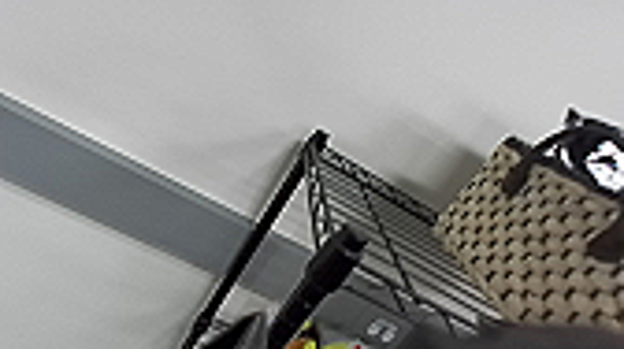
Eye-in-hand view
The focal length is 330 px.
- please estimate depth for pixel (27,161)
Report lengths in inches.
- That's 19.7in.
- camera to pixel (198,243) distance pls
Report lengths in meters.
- Maybe 0.585m.
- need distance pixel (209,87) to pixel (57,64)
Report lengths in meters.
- Somewhere around 0.213m.
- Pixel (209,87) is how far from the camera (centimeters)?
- 50.8cm, roughly.
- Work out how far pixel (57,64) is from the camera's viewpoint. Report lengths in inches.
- The depth is 18.6in.
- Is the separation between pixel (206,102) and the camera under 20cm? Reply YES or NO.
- NO
